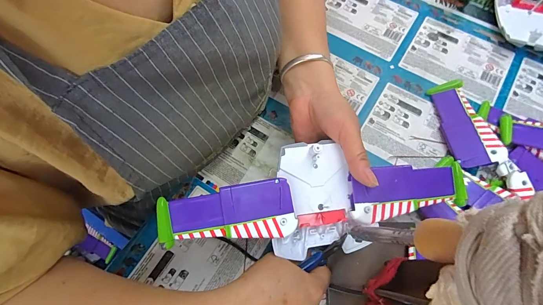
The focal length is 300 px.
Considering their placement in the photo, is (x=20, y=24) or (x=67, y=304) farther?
(x=67, y=304)

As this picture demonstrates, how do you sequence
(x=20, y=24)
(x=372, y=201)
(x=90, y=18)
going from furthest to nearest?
(x=372, y=201) → (x=90, y=18) → (x=20, y=24)

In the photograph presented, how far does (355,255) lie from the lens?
1.040 ft

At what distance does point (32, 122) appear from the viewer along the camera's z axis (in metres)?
0.18

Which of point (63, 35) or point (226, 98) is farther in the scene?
point (226, 98)

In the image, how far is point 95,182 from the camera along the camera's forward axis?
0.734ft

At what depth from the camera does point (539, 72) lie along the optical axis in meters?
0.41

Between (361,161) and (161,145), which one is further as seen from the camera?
(361,161)

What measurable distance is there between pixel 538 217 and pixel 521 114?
391 millimetres

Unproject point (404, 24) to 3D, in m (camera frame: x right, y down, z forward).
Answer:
(0.201, -0.193, 0.449)

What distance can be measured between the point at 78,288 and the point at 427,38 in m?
0.52

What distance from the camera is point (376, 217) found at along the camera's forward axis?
283mm

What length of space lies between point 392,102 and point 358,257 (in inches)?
8.30

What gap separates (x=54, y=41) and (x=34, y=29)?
0.41 inches

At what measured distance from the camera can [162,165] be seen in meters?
0.25

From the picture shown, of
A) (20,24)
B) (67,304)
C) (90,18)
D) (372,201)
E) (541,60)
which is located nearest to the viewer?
(20,24)

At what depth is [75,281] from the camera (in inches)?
9.29

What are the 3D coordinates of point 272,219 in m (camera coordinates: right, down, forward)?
(0.001, 0.061, 0.269)

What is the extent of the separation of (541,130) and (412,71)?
0.550ft

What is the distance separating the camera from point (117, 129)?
0.21m

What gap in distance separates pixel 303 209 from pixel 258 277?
7.7 cm

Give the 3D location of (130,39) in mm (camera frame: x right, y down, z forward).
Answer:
(-95, -76, 199)

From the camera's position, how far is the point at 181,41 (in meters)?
0.21
